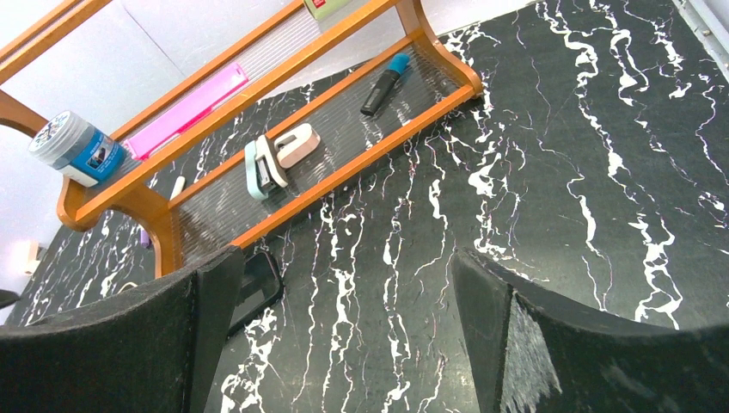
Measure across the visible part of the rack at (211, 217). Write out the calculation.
Actual size ≈ 48.2 cm
Opposite edges: (130, 215), (426, 21)
Size in pixels = √((426 - 130)² + (215 - 21)²) = 354 px
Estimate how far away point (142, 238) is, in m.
0.617
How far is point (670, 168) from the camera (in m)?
0.331
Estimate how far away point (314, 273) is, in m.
0.438
